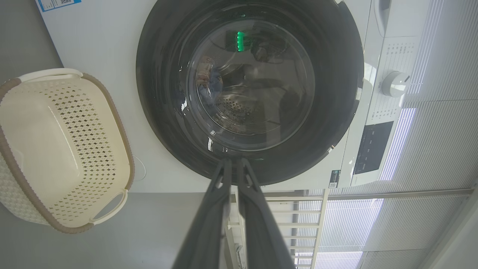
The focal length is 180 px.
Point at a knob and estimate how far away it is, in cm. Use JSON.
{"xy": [394, 84], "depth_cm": 38.6}
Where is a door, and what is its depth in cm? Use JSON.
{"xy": [160, 112], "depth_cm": 42.3}
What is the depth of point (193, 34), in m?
0.363
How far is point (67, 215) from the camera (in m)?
0.362
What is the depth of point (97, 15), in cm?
36.2
